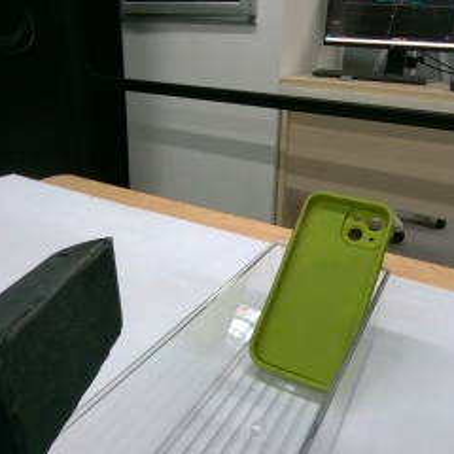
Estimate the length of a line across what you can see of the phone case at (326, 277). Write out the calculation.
True span ≈ 15.2 cm
Edge pixels: (289, 377), (357, 198)
Apparent span = √((357 − 289)² + (377 − 198)²) = 191 px
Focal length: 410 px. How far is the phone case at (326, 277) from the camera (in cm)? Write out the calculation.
Distance from the camera = focal length × true span ÷ apparent span = 410 × 15.2 ÷ 191 = 32.6 cm
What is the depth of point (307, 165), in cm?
160.5
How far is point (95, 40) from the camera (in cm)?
147.6
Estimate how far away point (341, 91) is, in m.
1.39
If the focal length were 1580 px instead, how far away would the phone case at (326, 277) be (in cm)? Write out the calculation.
Distance from the camera = focal length × true span ÷ apparent span = 1580 × 15.2 ÷ 191 = 125.7 cm
